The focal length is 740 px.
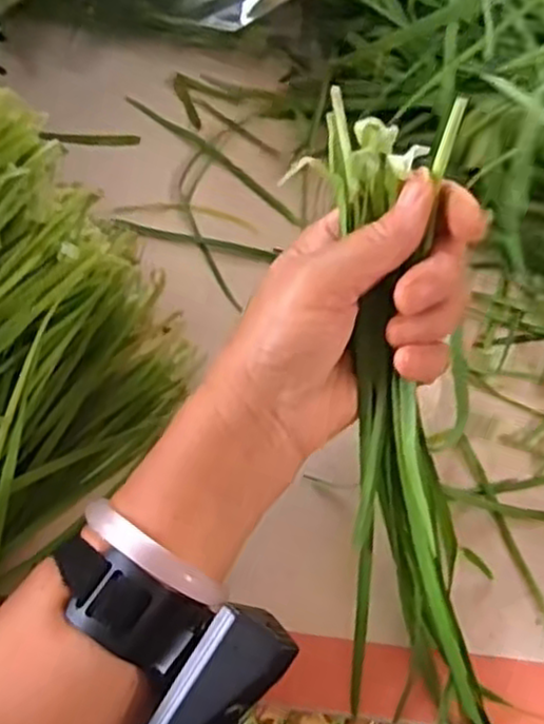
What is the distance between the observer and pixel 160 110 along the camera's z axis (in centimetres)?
48.8

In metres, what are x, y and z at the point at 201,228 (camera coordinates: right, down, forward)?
(-0.043, -0.071, 0.450)

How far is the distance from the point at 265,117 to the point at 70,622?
12.86 inches

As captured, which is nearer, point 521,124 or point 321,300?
point 321,300

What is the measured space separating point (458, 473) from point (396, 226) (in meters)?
0.14

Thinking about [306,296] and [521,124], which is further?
[521,124]

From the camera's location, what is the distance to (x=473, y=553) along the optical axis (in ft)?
1.19

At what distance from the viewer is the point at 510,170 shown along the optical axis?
1.406 feet

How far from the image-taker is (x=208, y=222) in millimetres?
452

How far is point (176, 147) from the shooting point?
1.562 feet

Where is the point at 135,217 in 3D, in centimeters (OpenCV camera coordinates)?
(-8.1, -7.8, 44.9)

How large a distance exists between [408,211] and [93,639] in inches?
8.29

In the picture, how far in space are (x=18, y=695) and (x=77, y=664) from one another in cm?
2.6

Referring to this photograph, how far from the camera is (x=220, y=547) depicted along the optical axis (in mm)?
314

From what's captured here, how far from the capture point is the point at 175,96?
0.49 metres

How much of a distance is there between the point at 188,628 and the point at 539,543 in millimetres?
186

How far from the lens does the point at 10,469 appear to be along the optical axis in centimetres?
33.1

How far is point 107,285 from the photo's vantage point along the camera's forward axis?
364mm

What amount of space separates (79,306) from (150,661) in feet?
0.56

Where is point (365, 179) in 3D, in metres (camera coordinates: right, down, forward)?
(0.035, -0.068, 0.327)
